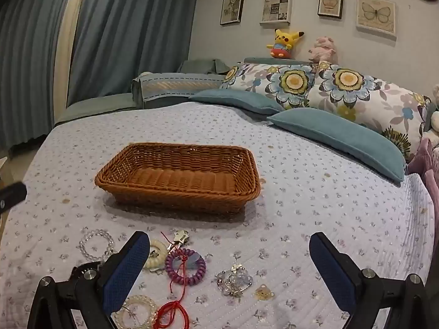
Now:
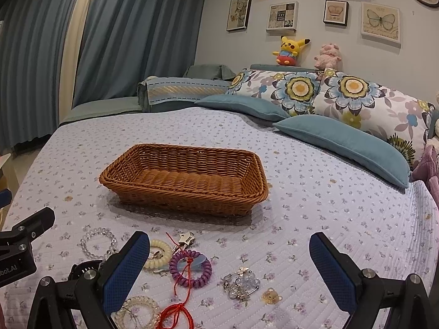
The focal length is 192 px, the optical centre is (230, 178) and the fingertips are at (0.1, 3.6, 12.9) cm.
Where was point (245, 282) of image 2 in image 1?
[238, 279]
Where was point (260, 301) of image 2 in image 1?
[253, 298]
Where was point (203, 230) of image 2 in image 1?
[197, 228]
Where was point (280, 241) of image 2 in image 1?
[273, 237]
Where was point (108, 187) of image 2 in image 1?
[104, 189]
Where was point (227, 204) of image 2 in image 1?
[221, 202]
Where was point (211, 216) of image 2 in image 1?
[205, 214]
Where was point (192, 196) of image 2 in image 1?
[186, 195]
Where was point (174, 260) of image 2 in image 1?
[169, 258]
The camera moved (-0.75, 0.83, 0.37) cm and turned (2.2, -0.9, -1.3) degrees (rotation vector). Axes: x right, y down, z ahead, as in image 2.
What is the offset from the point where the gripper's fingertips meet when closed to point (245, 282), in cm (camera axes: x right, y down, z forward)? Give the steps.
In image 1: (238, 279)
Lens distortion: too large to triangulate
Depth ≈ 20.3 cm
Right of the camera ≈ 1.8 cm
Down from the camera ≈ 12.4 cm
Offset = (right, down, depth) − fingertips = (1.8, 12.4, 20.3) − (0.1, 3.6, 12.9) = (1.7, 8.8, 7.4) cm
Is that point where the fingertips would close? no
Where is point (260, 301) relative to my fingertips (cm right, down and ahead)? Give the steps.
In image 1: (253, 298)
Lens distortion: too large to triangulate
Depth ≈ 17.8 cm
Right of the camera ≈ 3.3 cm
Down from the camera ≈ 13.7 cm
Offset = (right, down, depth) − fingertips = (3.3, 13.7, 17.8) − (0.1, 3.6, 12.9) = (3.2, 10.1, 4.9) cm
Is that point where the fingertips would close? no
